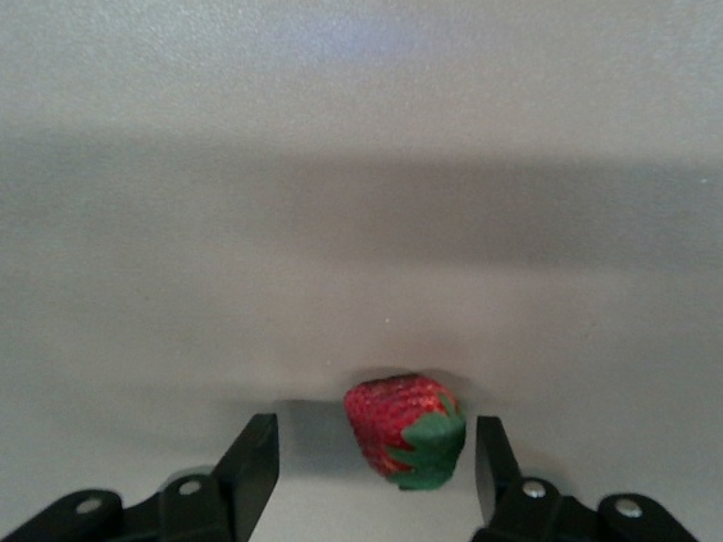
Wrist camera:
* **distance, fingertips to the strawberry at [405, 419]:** 0.03 meters
